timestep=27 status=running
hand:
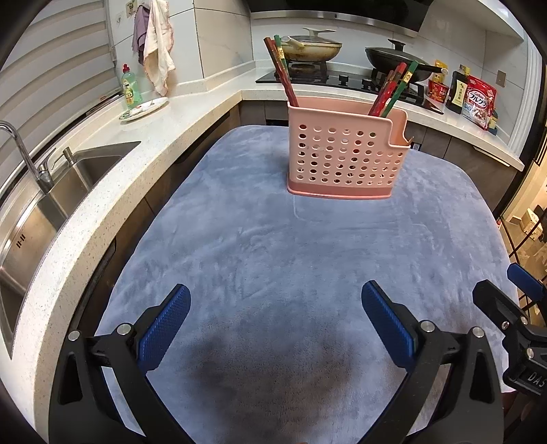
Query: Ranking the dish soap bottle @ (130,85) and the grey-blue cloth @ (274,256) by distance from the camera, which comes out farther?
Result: the dish soap bottle
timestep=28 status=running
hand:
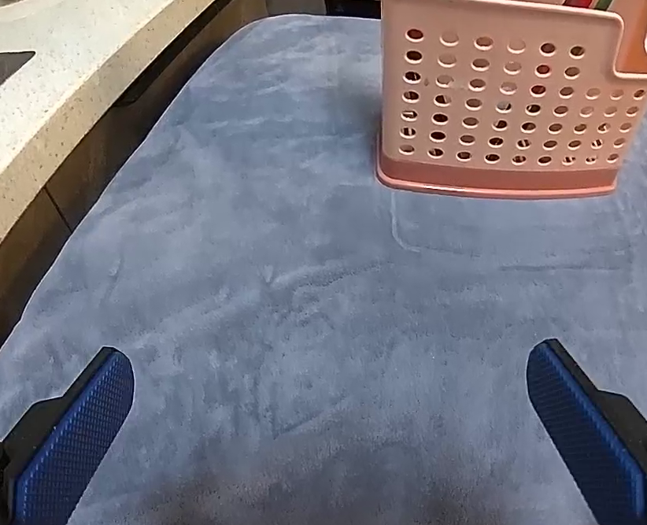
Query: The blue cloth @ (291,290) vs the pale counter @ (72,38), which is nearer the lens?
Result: the blue cloth
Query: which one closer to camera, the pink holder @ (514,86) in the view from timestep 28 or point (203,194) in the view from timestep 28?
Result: the pink holder @ (514,86) in the view from timestep 28
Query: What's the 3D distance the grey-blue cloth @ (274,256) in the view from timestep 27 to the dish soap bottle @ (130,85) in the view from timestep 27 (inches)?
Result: about 36.2 inches
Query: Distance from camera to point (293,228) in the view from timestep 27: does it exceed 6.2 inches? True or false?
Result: true
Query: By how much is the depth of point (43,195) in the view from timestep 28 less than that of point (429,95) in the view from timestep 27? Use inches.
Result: 15.2 inches
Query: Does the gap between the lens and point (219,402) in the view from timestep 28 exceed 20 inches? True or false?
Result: false
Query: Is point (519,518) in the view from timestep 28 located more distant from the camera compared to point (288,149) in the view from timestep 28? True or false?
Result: false
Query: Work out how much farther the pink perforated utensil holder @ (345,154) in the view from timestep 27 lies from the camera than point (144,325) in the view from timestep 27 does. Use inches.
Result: about 7.9 inches
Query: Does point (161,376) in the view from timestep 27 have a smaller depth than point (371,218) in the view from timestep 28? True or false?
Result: true
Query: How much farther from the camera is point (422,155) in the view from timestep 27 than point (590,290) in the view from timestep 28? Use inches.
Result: 6.5 inches
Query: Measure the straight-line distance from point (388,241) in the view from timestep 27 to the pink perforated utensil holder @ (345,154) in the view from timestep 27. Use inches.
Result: about 5.5 inches
